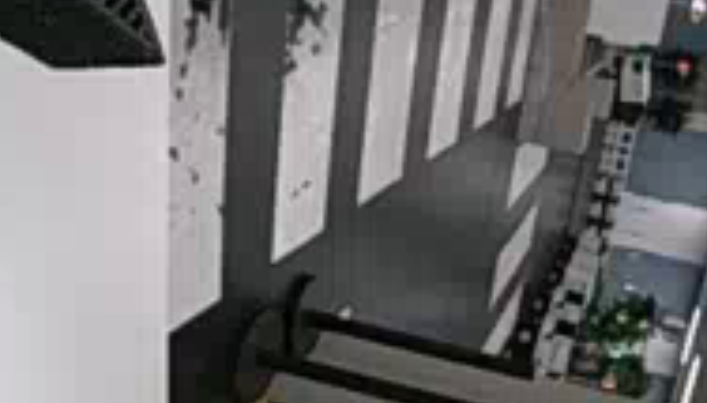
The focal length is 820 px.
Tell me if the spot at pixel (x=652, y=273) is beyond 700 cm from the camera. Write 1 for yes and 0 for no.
1
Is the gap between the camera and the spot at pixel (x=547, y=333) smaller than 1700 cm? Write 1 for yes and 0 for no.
1
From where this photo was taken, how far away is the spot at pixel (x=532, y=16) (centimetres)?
610
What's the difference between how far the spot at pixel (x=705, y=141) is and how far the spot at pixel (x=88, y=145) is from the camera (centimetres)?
1326
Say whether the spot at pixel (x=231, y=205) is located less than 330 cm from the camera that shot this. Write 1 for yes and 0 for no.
1
